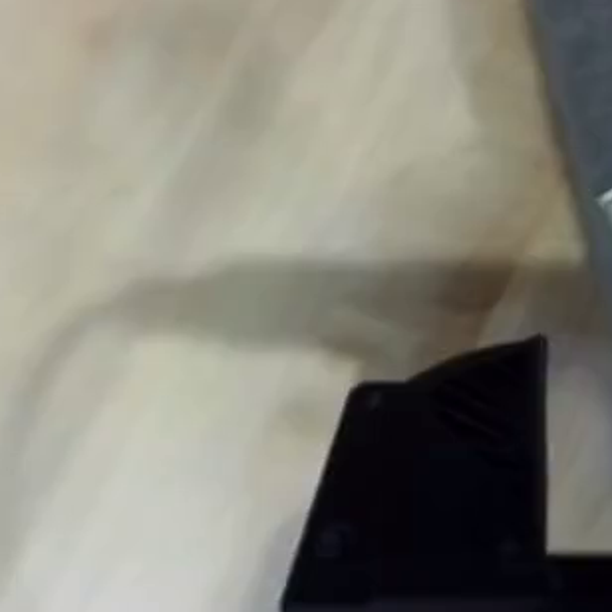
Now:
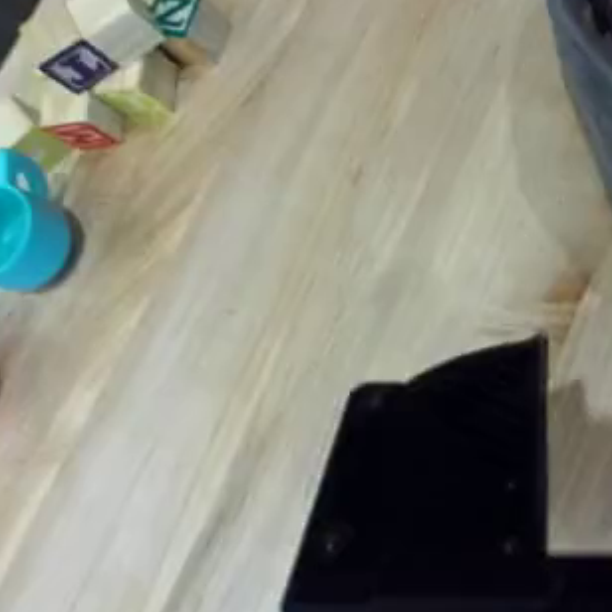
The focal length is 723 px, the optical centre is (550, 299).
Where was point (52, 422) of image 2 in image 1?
out of view
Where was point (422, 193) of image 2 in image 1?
[235, 90]
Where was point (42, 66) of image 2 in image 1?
out of view
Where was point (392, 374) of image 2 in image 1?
[155, 401]
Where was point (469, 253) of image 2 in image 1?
[314, 209]
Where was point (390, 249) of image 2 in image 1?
[167, 179]
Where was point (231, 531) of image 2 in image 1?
out of view
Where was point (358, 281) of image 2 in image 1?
[100, 228]
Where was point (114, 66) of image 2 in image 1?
out of view
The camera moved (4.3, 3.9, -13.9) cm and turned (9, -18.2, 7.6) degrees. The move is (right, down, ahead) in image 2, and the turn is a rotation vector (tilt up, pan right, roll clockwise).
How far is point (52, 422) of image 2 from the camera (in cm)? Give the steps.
Match in image 1: out of view, so can't triangulate
Depth by eye ≈ 39.8 cm
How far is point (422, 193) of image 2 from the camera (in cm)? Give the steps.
Match in image 1: (235, 90)
Lens distortion: small
Corrected for the turn = (235, 90) rotated by (-9, 18.2, -7.6) degrees = (472, 245)
Parallax in y = 245 − 193 = 52 px
Pixels from centre = 245 − 299 = -54 px
Depth = (focal length × move down − pixels from centre × move ahead) ÷ parallax = (723 × 3.9 − (-54) × (-13.9)) ÷ 52 = (2819.7 − 750.6) ÷ 52 = 2069.1 ÷ 52 = 39.8 cm
